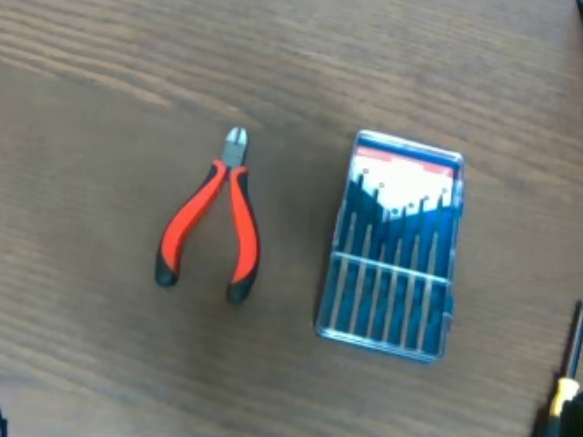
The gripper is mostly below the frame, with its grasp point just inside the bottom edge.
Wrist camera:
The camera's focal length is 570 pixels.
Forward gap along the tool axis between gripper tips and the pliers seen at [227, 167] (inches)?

9.9 inches

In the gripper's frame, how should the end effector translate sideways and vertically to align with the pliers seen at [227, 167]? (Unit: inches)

1.3 inches left, 2.0 inches down

